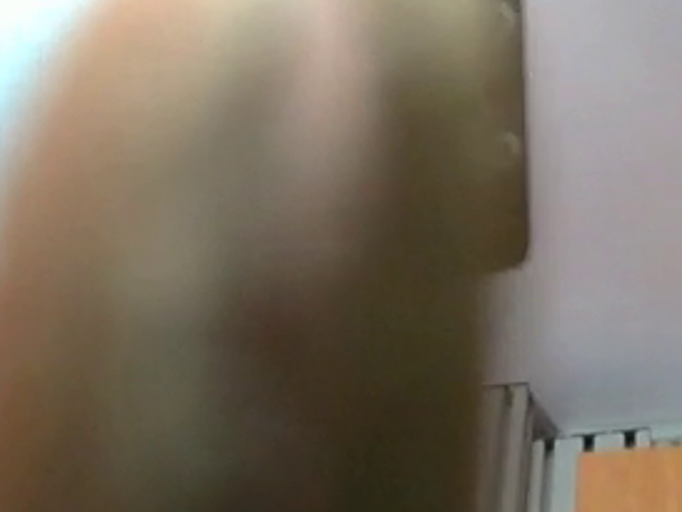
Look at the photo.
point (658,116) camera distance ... 608 mm.
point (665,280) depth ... 672 mm.
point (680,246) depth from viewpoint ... 655 mm.
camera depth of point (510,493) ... 674 mm.
